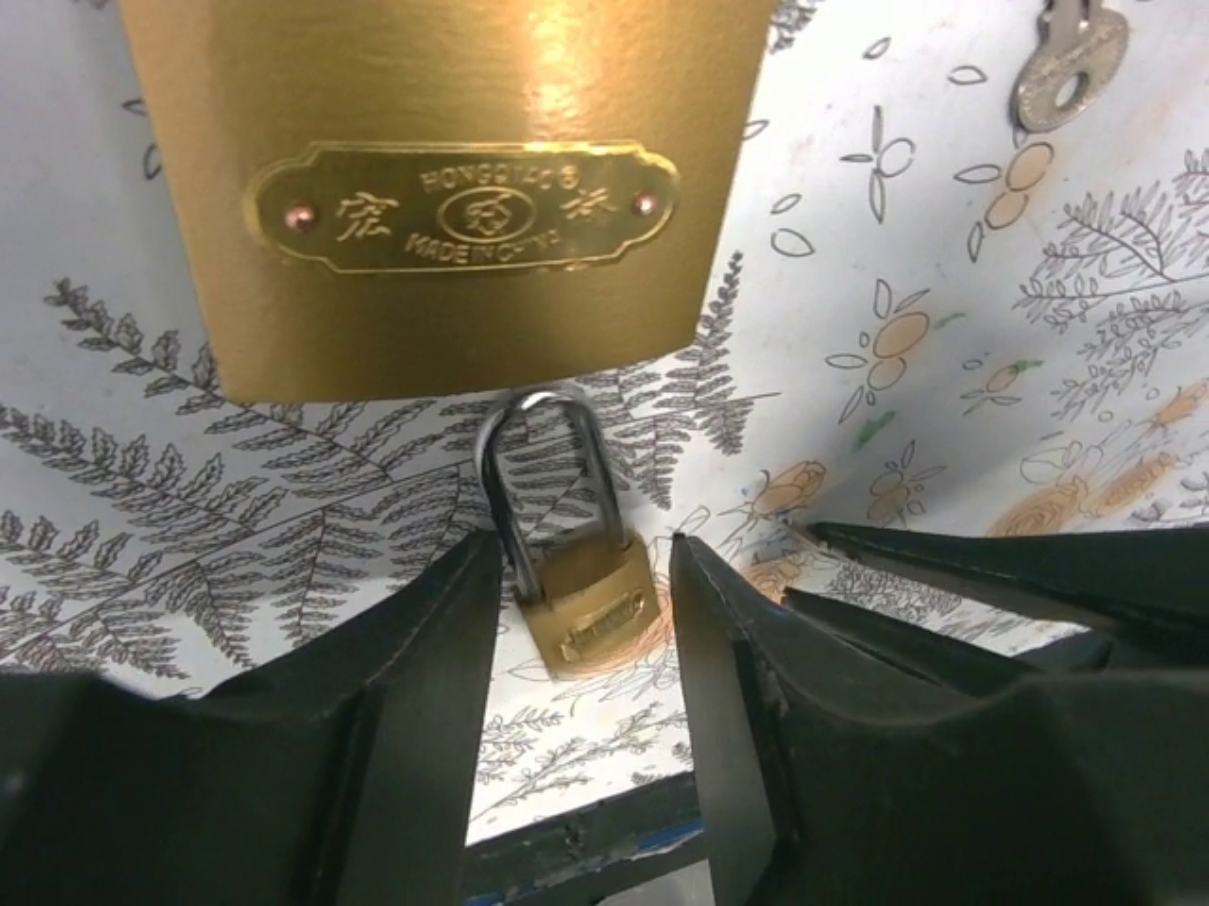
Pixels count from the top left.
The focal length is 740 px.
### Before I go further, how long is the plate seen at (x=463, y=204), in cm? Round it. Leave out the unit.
5

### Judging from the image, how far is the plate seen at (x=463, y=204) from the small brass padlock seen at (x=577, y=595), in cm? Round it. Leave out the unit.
9

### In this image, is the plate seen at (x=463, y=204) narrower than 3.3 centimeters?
yes

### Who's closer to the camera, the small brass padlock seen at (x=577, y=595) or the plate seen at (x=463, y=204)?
plate

